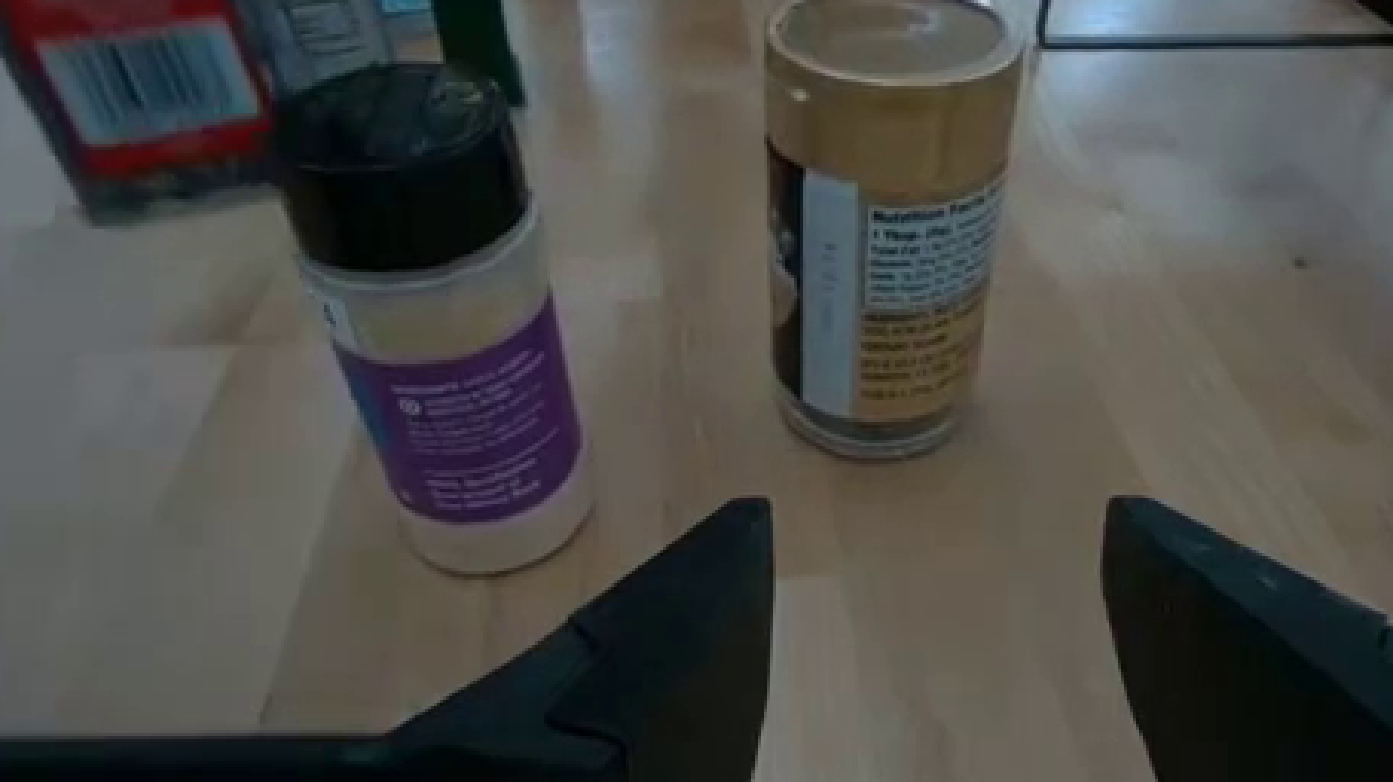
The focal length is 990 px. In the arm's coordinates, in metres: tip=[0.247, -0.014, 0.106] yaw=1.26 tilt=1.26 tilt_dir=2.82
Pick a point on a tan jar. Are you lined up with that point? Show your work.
Tan jar: at (896, 218)
Going straight down, the gripper lands: below the picture
Offset right in the picture ≈ 0.002 m
Offset up in the picture ≈ 0.122 m
Picture right, in the arm's axes = (cos(yaw), sin(yaw)) = (cos(1.26), sin(1.26)) = (0.306, 0.952)
Picture up, in the arm's axes = (-sin(yaw), cos(yaw)) = (-0.952, 0.306)
Move = offset right · picture right + offset up · picture up = 0.002 · (0.306, 0.952) + 0.122 · (-0.952, 0.306) = (-0.116, 0.039) m
Target = tip + move = (0.247, -0.014) + (-0.116, 0.039) = (0.131, 0.025) m
Length of the move = √((-0.116)² + 0.039²) = 0.122 m
Lined up (within 0.02 m)? 0.122 ≥ 0.02, so no
